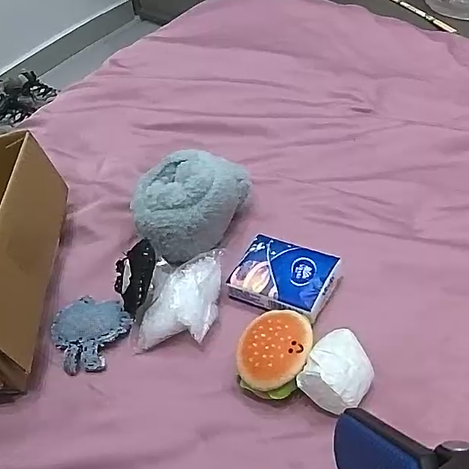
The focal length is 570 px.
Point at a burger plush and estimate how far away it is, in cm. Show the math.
Location: (276, 344)
Edges: (255, 394), (288, 310)
Span in pixels = √((288 - 255)² + (394 - 310)²) = 90 px
Real span ≈ 6.1 cm
Depth = focal length × real span / span in pixels = 570 × 6.1 / 90 = 38.6 cm
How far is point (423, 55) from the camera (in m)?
0.579
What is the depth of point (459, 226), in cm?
42.2
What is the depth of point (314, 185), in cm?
48.5
